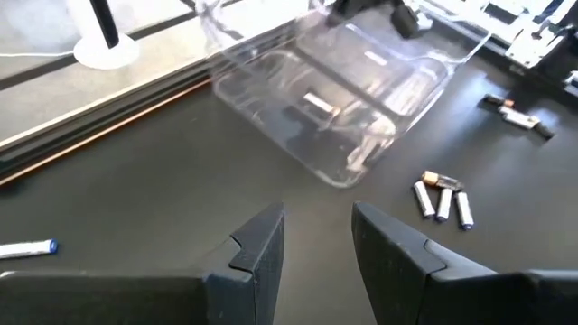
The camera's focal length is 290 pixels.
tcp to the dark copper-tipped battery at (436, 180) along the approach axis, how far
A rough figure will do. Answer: About 23 cm.
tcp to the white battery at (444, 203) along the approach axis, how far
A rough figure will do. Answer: About 21 cm.
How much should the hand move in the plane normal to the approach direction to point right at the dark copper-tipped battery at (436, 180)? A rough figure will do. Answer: The gripper should go 16 cm to the right and 8 cm down.
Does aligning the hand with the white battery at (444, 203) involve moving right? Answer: Yes
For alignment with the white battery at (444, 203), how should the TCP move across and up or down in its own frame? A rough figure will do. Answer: Aligning the claw with the white battery at (444, 203) in the gripper frame takes 17 cm to the right and 10 cm down.
